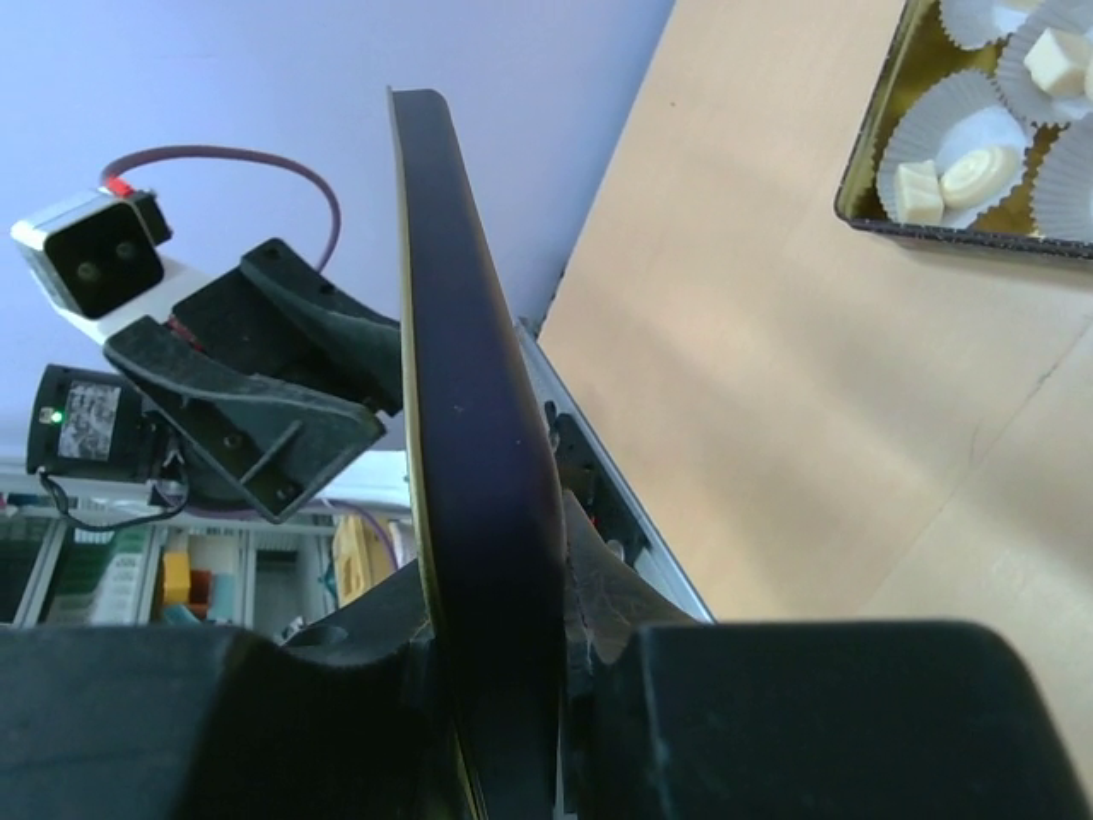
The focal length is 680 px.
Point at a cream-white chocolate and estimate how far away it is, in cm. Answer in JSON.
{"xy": [981, 171], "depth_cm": 34.2}
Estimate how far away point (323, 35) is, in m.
0.626
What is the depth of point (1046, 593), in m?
0.306
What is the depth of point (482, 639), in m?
0.074
